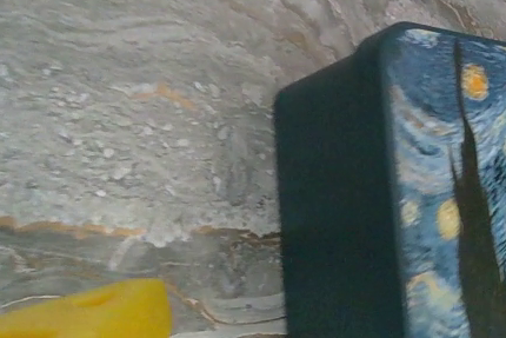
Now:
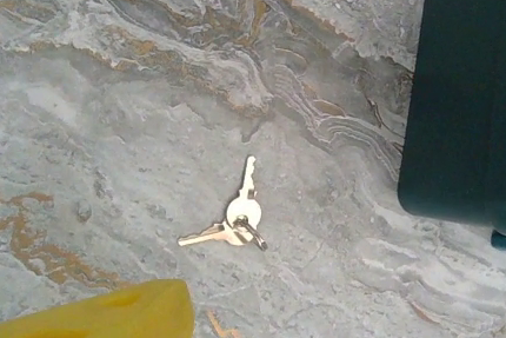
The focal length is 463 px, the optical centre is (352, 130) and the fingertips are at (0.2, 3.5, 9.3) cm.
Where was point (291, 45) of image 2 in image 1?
[30, 288]
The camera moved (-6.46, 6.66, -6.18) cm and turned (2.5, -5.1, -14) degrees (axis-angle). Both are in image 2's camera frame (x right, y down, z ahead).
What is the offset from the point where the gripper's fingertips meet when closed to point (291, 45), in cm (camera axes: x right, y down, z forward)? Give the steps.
Match in image 1: (30, 288)
Lens distortion: small
Without the rotation = (30, 288) rotated by (-2.5, 5.1, 14) degrees = (55, 226)
Disparity in x = 55 − 291 = -236 px
Pixels from centre = 55 − 352 = -297 px
Depth = (focal length × move right − pixels from centre × move ahead) ÷ disparity = (463 × (-6.46) − (-297) × (-6.18)) ÷ (-236) = (-2990.98 − 1835.46) ÷ (-236) = -4826.44 ÷ (-236) = 20.5 cm
Right of the camera = (x − centre x) × depth ÷ focal length = (291 − 352) × 20.5 ÷ 463 = -2.7 cm
Down from the camera = (y − centre y) × depth ÷ focal length = (45 − 130) × 20.5 ÷ 463 = -3.8 cm
Offset = (right, down, depth) − fingertips = (-2.7, -3.8, 20.5) − (0.2, 3.5, 9.3) = (-2.9, -7.3, 11.2) cm
Is that point where the fingertips would close? no
